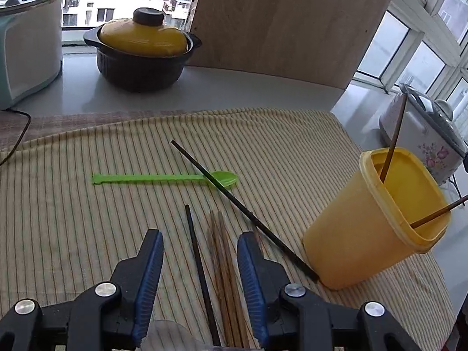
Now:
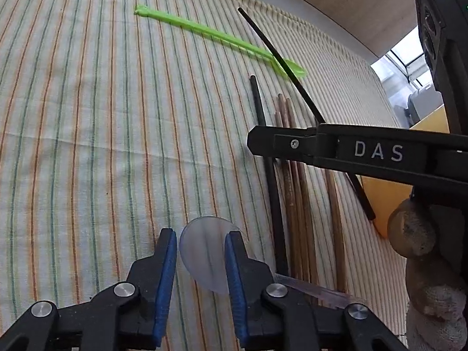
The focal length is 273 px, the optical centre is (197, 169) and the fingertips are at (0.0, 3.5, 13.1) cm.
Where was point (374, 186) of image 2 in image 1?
[317, 246]
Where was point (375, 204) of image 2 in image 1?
[319, 263]
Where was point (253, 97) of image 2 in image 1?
[188, 223]
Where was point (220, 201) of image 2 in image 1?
[165, 309]
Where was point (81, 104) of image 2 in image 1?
[73, 267]
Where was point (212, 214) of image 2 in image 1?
[161, 318]
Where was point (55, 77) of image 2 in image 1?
[54, 253]
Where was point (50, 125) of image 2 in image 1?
[60, 284]
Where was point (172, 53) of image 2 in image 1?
[122, 211]
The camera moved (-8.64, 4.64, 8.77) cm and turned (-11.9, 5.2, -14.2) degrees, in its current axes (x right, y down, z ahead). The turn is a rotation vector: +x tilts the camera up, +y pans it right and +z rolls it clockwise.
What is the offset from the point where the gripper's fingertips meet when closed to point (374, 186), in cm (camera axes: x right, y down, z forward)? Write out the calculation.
In image 1: (317, 246)
Lens distortion: too large to triangulate
Depth: about 22.6 cm
Right of the camera: about 17.3 cm
Down from the camera: about 1.7 cm
Offset = (right, down, depth) - fingertips = (17.3, 1.7, 22.6) - (0.0, 3.5, 13.1) = (17.3, -1.8, 9.5) cm
If I closed now, would that point be between the fingertips? no
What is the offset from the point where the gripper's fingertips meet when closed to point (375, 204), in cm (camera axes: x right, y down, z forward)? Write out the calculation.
In image 1: (319, 263)
Lens distortion: too large to triangulate
Depth: about 22.3 cm
Right of the camera: about 17.4 cm
Down from the camera: about 3.4 cm
Offset = (right, down, depth) - fingertips = (17.4, 3.4, 22.3) - (0.0, 3.5, 13.1) = (17.4, -0.1, 9.2) cm
If I closed now, would that point be between the fingertips? no
